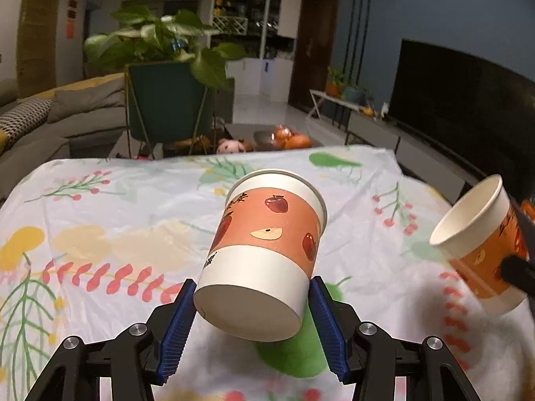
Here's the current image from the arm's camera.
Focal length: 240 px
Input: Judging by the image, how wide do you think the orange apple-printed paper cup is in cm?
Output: 5.0 cm.
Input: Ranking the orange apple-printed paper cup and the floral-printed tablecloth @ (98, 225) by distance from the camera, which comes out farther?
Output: The floral-printed tablecloth.
